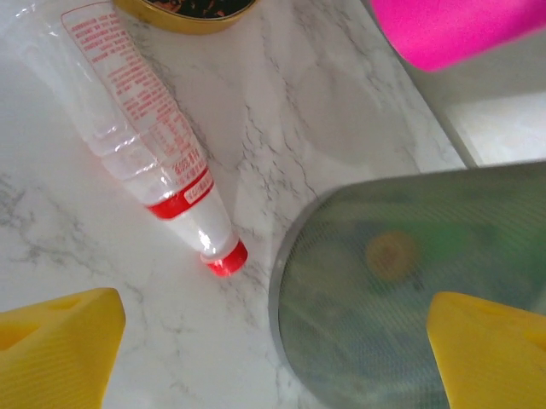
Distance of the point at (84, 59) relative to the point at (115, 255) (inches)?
4.7 inches.

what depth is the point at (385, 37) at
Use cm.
36.8 centimetres.

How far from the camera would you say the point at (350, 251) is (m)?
0.240 metres.

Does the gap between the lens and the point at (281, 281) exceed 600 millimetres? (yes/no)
No.

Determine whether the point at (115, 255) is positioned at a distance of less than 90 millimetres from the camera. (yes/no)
No.

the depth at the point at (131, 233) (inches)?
8.7 inches.

